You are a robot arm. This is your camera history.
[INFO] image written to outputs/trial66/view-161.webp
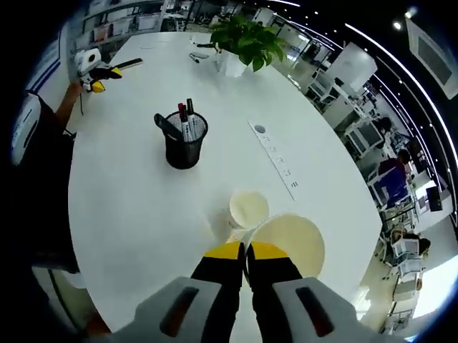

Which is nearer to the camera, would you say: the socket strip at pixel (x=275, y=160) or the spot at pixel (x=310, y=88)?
The socket strip at pixel (x=275, y=160)

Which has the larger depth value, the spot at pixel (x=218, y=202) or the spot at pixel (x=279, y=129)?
The spot at pixel (x=279, y=129)

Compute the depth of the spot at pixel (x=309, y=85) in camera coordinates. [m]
2.524 meters

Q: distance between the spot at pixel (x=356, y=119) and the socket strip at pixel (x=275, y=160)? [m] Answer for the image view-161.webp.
3.151 meters

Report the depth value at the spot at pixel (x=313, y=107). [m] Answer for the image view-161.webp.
0.828 meters

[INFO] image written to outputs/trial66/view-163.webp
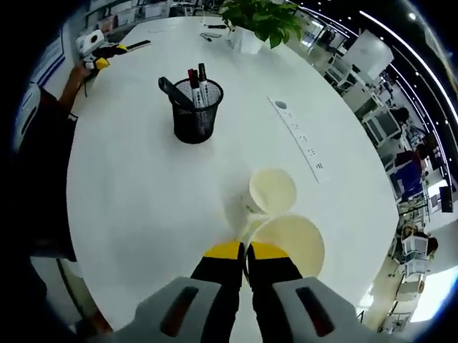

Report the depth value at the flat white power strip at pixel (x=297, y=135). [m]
0.373 meters

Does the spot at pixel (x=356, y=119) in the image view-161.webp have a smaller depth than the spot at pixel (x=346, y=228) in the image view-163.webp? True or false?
False

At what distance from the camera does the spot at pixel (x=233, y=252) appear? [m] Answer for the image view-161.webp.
0.097 meters

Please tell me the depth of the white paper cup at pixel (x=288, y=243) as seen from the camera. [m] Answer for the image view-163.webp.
0.143 meters

